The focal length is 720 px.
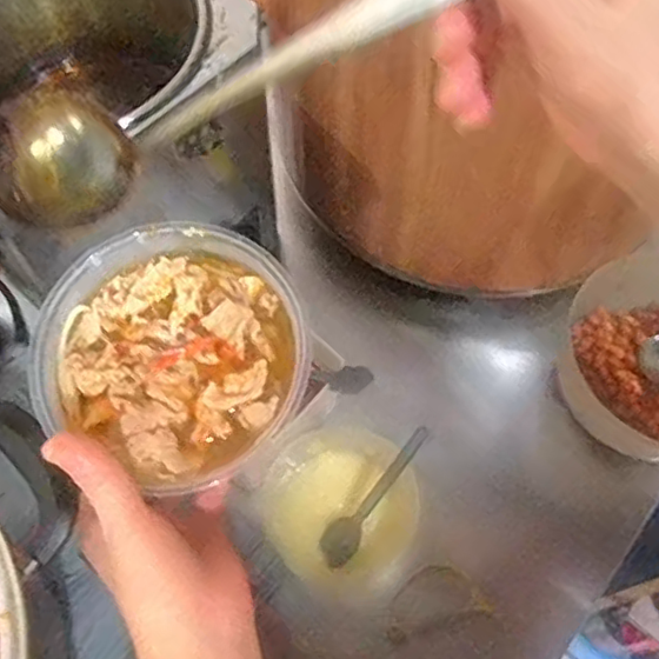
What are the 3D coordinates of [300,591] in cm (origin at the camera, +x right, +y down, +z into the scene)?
(-2.1, 18.8, 51.5)

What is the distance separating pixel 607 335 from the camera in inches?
23.64

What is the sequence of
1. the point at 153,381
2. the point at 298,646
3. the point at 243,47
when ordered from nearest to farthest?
the point at 153,381 → the point at 243,47 → the point at 298,646

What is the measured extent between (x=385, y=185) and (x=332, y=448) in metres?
0.204

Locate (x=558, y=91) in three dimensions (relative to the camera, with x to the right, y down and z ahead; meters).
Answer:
(0.083, -0.086, 0.262)

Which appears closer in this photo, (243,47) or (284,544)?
(243,47)

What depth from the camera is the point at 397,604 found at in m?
0.521

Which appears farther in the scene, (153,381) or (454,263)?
(454,263)

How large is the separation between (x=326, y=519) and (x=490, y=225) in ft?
0.823

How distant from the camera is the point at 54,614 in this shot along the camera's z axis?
1.500ft

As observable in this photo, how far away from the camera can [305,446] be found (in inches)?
21.89

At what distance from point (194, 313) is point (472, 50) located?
0.653 feet

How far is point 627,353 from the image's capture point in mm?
596

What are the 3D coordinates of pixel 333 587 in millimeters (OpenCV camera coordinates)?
(3, 188, 521)

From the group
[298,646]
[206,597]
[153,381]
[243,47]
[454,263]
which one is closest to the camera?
[206,597]

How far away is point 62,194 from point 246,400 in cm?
13.6

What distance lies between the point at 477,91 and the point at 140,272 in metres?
0.210

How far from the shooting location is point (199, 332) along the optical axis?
1.280 feet

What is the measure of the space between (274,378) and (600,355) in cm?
32.8

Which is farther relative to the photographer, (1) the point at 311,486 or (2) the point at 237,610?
(1) the point at 311,486

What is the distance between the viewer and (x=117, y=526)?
1.078ft

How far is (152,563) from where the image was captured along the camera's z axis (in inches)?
12.94

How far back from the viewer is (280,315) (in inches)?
15.61
